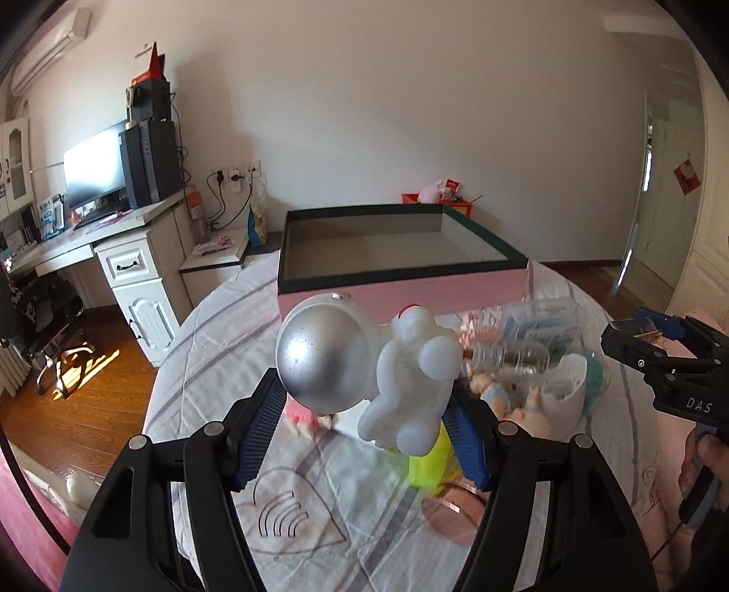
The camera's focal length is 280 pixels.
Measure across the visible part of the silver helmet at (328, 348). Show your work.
Actual span ≈ 4.6 cm
Opposite edges: (328, 293), (328, 414)
Span in pixels = 414 − 293 = 121 px
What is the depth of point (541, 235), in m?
1.748
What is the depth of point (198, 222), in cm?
118.6
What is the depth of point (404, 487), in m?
0.143
